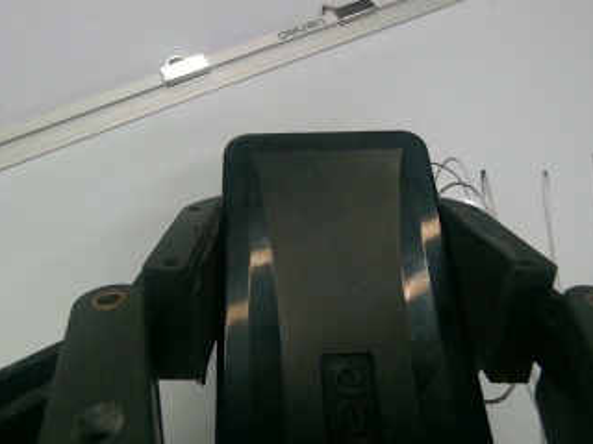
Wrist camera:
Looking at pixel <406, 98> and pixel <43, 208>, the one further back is pixel <406, 98>.
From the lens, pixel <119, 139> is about 0.149 m away.
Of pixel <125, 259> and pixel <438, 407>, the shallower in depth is pixel <438, 407>.
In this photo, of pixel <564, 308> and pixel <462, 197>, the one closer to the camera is pixel <564, 308>.
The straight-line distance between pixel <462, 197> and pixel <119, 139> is 0.127 m.
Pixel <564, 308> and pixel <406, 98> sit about 0.114 m from each other.
